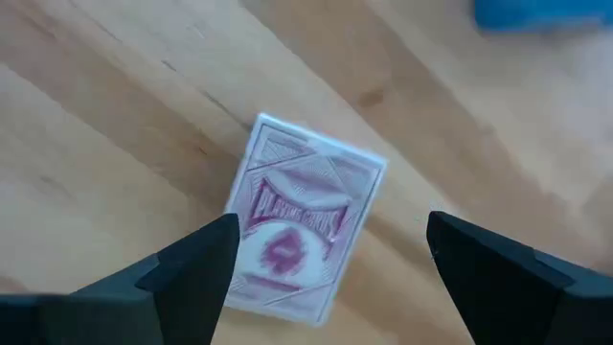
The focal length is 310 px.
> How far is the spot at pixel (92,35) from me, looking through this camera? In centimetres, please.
Approx. 13.5 centimetres.
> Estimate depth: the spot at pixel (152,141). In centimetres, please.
Approx. 14.7 centimetres.
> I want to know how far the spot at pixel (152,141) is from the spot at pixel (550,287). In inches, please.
Approx. 6.0 inches.
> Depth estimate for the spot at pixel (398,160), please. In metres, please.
Approx. 0.172 metres.
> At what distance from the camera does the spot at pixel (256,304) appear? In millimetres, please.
Approx. 148 millimetres.
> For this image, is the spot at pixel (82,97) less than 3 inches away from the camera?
Nope.
